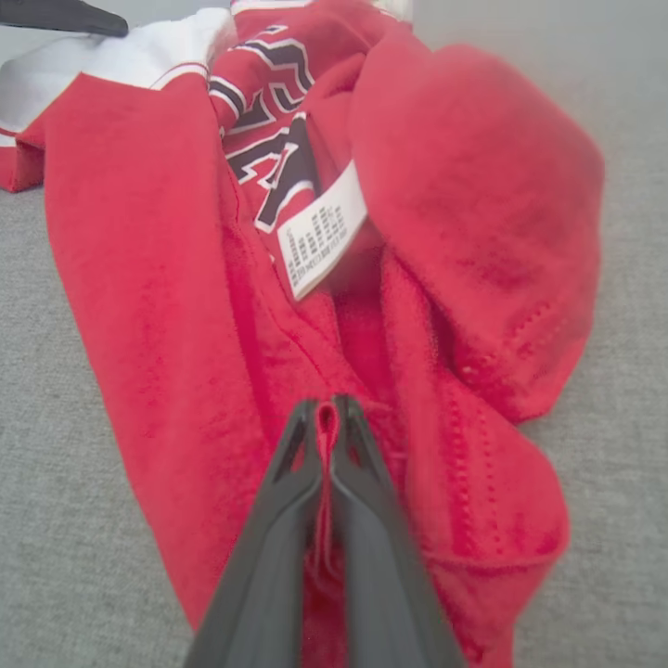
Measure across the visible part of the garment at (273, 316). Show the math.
True span: about 13.3 cm
Endpoints: (67, 293), (581, 351)
Span in pixels = sqrt((581 - 67)^2 + (351 - 293)^2) = 517 px
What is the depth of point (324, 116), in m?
0.135
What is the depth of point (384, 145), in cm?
9.4
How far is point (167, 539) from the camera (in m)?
0.098
